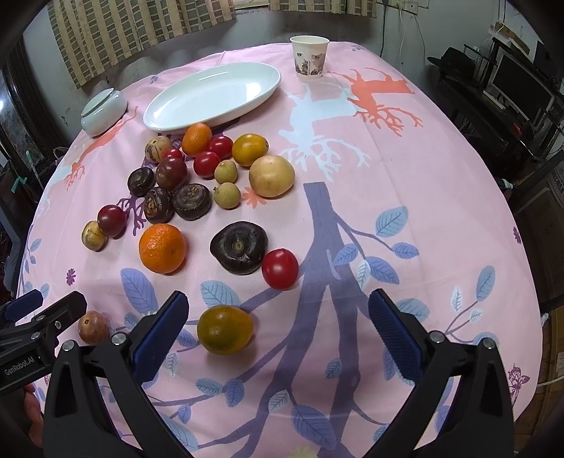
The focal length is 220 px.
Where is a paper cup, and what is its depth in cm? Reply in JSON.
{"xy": [309, 56], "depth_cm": 29.5}
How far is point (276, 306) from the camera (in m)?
0.172
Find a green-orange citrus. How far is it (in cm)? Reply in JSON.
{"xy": [225, 329], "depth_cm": 13.6}
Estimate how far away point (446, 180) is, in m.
0.204
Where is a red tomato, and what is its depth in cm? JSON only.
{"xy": [280, 268], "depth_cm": 16.4}
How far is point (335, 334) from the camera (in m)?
0.156
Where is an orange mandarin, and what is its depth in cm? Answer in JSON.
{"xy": [162, 248], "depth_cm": 16.6}
